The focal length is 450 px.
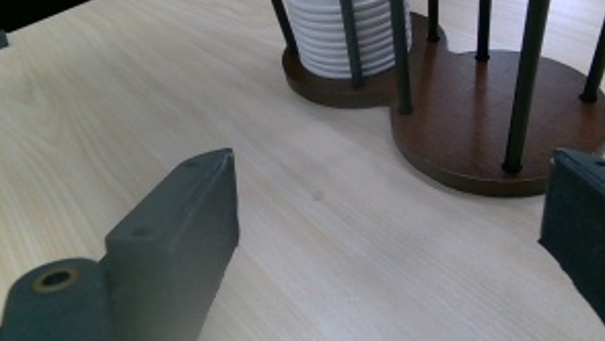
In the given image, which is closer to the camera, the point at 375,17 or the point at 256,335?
the point at 256,335

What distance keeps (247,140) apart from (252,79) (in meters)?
0.07

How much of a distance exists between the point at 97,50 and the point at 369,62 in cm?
25.2

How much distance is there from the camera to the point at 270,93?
287 mm

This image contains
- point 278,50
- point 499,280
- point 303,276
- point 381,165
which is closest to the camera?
point 499,280

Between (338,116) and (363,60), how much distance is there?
3.5 centimetres

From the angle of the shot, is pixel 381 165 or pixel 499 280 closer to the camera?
pixel 499 280

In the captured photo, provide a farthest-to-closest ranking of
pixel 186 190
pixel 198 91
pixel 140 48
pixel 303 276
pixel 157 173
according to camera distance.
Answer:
pixel 140 48 > pixel 198 91 > pixel 157 173 > pixel 303 276 > pixel 186 190

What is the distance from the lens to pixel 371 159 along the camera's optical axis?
0.23 metres

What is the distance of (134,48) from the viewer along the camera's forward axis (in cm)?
37.6

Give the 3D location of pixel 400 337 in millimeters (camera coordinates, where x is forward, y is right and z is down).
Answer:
(158, 35, 59)

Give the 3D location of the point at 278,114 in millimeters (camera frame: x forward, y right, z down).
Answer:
(270, -14, -34)

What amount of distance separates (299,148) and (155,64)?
0.17 metres

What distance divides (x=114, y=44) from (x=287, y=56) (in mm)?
180

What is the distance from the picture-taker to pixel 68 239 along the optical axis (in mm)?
231

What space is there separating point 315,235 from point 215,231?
4.51 inches

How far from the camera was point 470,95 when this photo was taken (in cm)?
22.7

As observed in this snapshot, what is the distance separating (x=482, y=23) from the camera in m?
0.23

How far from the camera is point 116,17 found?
43.4cm

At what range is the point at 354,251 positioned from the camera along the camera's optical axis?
188 mm

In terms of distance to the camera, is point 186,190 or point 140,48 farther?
point 140,48

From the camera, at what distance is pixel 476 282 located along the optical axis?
0.542 feet

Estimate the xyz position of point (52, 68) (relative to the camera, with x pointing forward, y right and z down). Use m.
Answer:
(0.379, -0.201, -0.083)
